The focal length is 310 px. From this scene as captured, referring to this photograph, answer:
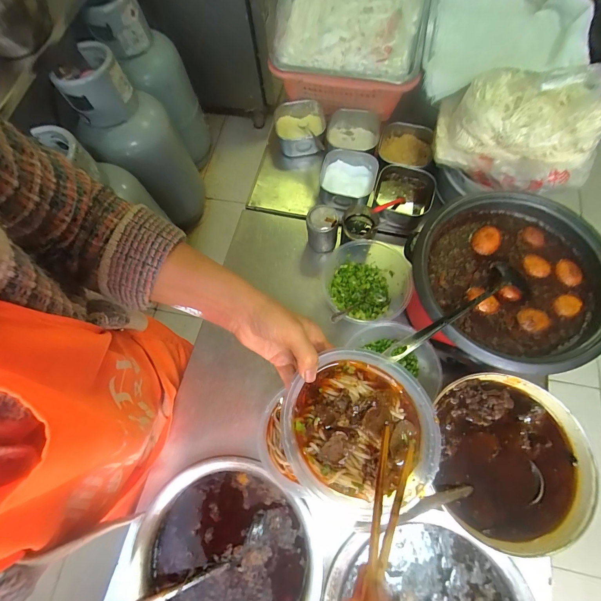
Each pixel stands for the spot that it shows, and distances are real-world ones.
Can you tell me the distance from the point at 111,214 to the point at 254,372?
12.71 inches

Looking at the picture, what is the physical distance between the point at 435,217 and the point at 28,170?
45.9cm

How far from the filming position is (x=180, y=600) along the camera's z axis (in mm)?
448

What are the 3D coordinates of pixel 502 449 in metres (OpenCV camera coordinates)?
(0.267, 0.196, 0.408)

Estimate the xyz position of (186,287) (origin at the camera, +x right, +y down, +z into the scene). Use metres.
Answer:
(-0.121, -0.014, 0.329)

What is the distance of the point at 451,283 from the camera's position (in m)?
0.440

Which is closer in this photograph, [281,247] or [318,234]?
[318,234]

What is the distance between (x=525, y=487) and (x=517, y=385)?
125 millimetres

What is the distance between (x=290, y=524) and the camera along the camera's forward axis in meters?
0.470

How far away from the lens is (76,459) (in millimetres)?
193

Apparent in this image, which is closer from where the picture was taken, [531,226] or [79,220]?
[79,220]

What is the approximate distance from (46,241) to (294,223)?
414 mm

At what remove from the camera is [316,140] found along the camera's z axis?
2.055 ft

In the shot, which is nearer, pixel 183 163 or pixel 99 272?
pixel 99 272

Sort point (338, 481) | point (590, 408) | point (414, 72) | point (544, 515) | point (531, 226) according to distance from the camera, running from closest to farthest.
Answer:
point (338, 481) < point (544, 515) < point (531, 226) < point (414, 72) < point (590, 408)

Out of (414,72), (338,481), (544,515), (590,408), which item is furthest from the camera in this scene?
(590,408)

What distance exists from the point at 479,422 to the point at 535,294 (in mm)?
194

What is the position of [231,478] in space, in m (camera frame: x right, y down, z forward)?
(-0.111, 0.286, 0.497)

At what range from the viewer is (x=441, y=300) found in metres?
0.433

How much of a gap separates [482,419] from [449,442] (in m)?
0.055

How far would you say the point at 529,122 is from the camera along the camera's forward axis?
1.472 feet

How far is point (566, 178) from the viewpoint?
46.6cm

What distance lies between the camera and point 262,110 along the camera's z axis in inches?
60.48
